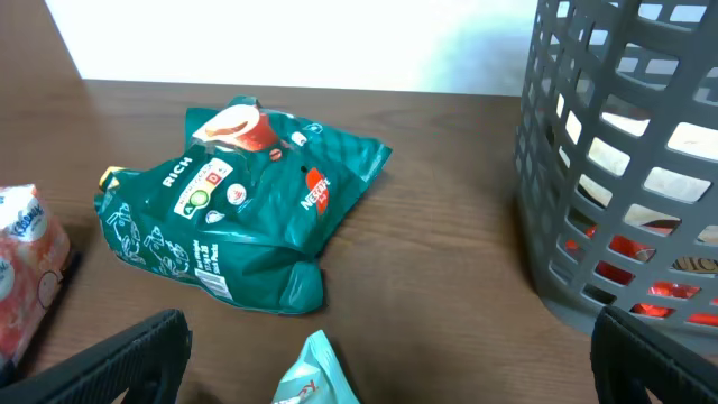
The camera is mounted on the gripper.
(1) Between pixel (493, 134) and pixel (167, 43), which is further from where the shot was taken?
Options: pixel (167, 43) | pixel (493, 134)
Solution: pixel (167, 43)
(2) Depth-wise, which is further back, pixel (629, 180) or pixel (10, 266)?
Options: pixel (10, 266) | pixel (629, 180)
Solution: pixel (10, 266)
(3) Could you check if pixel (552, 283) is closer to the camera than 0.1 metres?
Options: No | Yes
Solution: No
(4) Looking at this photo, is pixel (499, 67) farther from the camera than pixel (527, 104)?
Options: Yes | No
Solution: Yes
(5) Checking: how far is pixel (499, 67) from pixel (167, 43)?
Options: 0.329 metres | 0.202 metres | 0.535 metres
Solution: 0.535 metres
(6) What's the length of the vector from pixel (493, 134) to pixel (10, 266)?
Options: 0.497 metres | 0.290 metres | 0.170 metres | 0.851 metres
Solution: 0.497 metres
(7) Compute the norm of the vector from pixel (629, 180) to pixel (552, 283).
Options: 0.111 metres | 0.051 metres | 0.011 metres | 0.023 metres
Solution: 0.111 metres
